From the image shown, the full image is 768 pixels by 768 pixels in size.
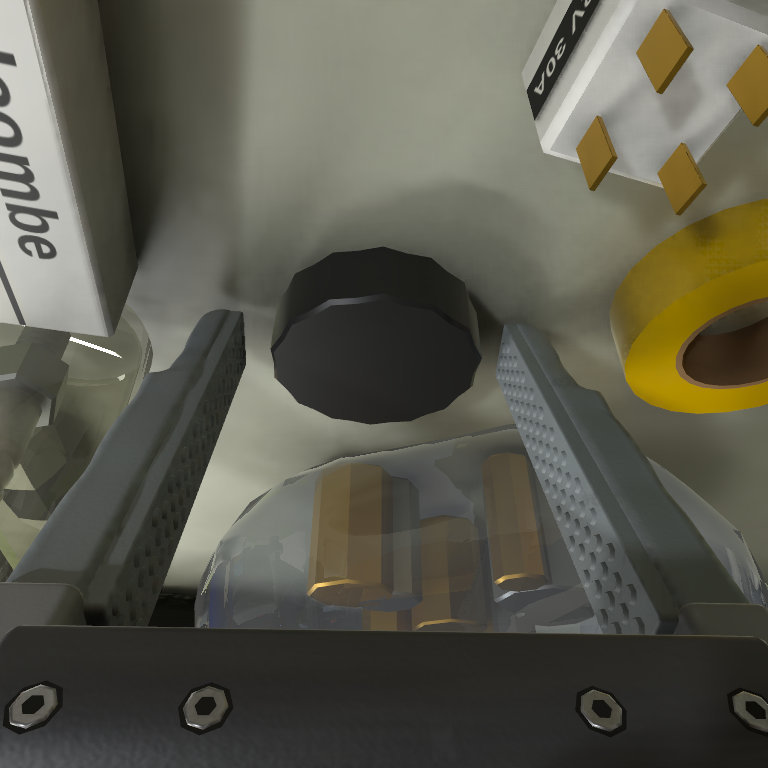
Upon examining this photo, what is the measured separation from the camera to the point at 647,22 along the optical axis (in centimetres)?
8.2

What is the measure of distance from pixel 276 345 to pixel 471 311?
0.176 feet

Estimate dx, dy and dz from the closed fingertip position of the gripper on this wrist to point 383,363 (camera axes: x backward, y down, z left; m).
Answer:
(0.010, 0.006, -0.003)

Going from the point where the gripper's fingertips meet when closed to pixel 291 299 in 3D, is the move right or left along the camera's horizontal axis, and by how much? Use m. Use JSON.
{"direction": "left", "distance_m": 0.021}

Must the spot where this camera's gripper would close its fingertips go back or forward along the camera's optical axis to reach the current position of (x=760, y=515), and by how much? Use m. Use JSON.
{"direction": "forward", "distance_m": 0.116}

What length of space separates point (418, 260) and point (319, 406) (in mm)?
54

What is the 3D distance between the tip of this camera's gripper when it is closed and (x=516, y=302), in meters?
0.042

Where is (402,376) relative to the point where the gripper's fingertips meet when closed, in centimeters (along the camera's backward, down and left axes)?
(0.5, 0.9, -0.8)

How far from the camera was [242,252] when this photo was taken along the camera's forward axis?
14.9 cm

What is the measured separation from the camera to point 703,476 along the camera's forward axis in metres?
0.250

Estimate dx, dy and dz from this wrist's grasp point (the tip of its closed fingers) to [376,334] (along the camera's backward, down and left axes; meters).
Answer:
(0.020, -0.001, -0.001)

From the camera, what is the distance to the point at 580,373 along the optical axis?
0.191 metres

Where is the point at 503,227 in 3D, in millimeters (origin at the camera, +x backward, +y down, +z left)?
(-142, -38, -29)

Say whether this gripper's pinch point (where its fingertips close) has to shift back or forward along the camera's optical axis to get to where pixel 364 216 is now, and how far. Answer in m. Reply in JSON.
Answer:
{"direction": "back", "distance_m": 0.028}

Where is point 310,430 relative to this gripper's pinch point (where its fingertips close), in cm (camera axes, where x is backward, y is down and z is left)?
(-5.2, 2.9, 2.5)

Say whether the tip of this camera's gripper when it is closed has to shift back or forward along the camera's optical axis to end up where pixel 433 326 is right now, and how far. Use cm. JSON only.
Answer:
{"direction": "back", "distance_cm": 2.2}

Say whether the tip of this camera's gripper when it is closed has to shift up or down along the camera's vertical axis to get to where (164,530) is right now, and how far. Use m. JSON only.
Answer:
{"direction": "down", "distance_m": 0.036}

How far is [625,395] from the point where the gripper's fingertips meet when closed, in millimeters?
93

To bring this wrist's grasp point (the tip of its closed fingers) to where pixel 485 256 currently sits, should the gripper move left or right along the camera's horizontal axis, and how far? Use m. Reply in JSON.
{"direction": "right", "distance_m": 0.029}

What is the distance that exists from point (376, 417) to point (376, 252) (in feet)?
0.179
